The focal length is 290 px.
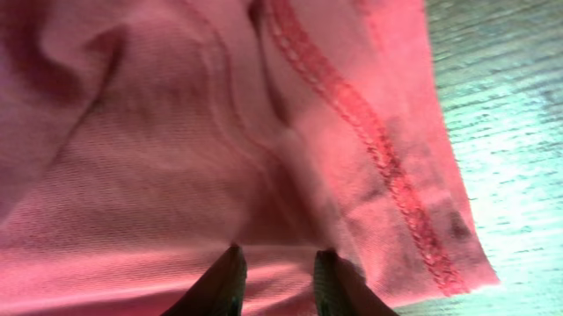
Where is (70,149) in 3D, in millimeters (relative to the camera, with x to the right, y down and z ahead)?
(-64, -2, 87)

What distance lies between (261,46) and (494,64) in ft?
0.182

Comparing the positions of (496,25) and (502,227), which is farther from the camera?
(502,227)

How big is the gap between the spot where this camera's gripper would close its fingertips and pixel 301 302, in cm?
2.5

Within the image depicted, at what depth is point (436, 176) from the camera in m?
0.081

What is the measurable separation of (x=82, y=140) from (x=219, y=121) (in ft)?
0.140

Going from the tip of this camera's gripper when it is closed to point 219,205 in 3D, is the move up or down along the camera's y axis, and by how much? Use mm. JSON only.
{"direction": "up", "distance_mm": 19}

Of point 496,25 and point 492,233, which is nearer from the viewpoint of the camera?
point 496,25

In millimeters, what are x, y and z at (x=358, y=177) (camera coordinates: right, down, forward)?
(24, 6, 85)

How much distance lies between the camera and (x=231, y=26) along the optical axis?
70 millimetres

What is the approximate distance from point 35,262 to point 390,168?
0.128 m

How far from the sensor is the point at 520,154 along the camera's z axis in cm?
7.5

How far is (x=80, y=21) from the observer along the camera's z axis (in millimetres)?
70

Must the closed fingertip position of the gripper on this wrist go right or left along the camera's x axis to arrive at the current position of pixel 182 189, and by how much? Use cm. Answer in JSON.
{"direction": "left", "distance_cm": 3.1}

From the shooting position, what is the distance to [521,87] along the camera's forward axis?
6.7 cm

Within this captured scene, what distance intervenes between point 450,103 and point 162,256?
103 mm

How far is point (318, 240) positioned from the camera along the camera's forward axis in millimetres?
95

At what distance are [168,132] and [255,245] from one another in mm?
47

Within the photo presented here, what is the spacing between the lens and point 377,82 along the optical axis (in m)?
0.073

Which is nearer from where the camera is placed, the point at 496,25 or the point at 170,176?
the point at 496,25

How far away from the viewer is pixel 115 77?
0.077 meters

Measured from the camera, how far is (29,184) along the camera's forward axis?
92 millimetres

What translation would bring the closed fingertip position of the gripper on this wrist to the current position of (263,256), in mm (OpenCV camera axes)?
(-5, 0, 5)

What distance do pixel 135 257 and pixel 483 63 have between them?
0.121 metres

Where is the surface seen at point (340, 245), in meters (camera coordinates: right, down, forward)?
(0.021, 0.029, 0.095)
